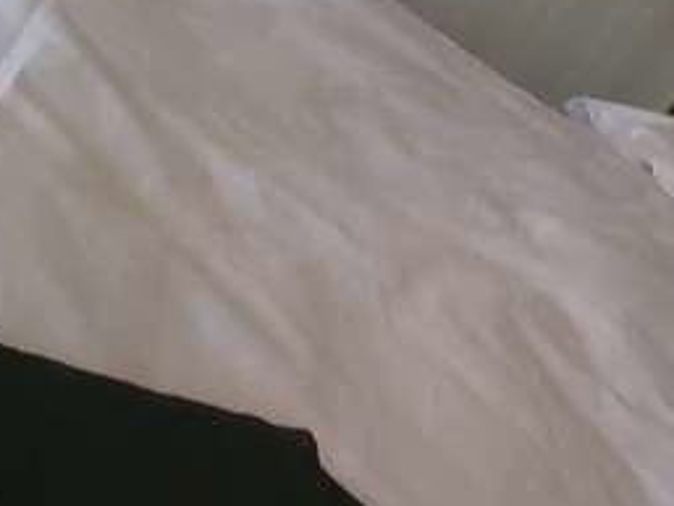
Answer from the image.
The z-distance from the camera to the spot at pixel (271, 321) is 18.4 in.
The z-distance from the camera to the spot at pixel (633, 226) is 40.9 in.
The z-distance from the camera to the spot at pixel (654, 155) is 60.0 in.
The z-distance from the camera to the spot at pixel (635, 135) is 63.0 in.
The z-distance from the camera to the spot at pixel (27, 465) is 12.0 in.
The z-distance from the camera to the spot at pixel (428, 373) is 20.3 in.
